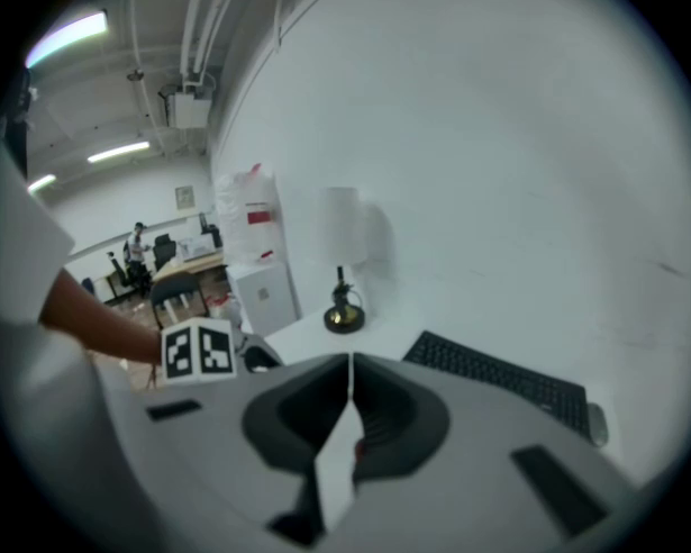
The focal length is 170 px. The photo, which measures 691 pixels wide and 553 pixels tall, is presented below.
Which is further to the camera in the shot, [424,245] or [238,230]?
[238,230]

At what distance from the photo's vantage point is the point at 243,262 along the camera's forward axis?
0.842 meters

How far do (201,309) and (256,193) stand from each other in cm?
230.9

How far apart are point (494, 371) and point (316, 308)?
739 mm

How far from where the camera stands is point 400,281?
0.443m

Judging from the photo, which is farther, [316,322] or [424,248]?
[316,322]

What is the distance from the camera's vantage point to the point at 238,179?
680 millimetres

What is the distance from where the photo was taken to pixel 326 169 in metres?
0.508

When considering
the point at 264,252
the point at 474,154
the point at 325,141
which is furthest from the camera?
the point at 264,252

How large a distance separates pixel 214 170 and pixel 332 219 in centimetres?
405.5

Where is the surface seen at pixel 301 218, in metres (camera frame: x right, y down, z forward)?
(-0.191, -0.250, 0.697)

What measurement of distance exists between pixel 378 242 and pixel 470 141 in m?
0.323

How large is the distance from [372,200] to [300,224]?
396 millimetres

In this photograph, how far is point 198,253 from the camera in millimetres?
1704

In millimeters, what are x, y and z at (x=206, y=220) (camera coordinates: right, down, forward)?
(-3816, -1477, 3755)

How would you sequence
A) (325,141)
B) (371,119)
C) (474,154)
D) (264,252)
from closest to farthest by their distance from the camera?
(474,154), (371,119), (325,141), (264,252)

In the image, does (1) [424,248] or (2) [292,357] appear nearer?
(1) [424,248]

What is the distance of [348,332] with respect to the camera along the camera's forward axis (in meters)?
0.480

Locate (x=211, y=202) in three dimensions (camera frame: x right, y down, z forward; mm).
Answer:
(-3666, -1965, 3710)

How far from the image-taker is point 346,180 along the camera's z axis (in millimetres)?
464

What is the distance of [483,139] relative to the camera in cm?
20.1

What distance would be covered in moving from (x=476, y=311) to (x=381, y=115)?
52.6 cm

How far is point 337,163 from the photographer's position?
46.7cm
